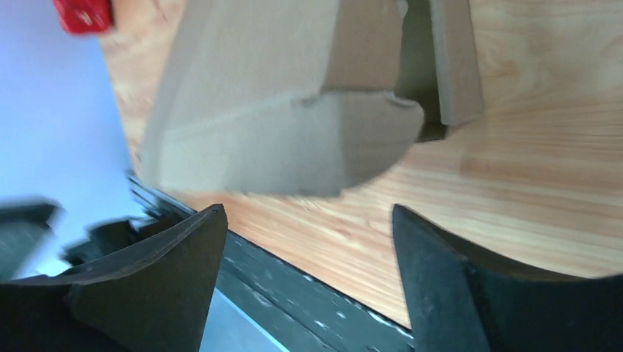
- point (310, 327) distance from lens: 310 mm.
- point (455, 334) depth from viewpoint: 83 mm.
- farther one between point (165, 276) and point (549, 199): Point (549, 199).
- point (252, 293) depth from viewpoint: 385 mm.
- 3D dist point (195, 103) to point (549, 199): 176 mm.
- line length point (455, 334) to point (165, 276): 81 mm.
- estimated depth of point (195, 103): 167 mm.
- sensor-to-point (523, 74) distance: 132 mm.
